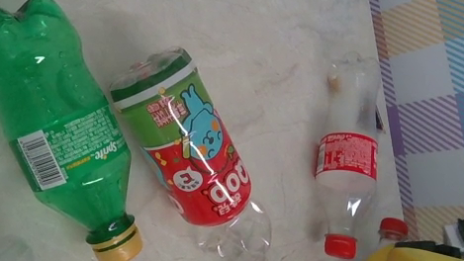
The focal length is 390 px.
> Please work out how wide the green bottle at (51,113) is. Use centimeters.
5.7
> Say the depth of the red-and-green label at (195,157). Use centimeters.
25.7
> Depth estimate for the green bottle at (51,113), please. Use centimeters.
20.4
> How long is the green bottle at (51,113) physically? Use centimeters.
15.9
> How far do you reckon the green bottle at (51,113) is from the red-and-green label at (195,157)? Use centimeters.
9.8
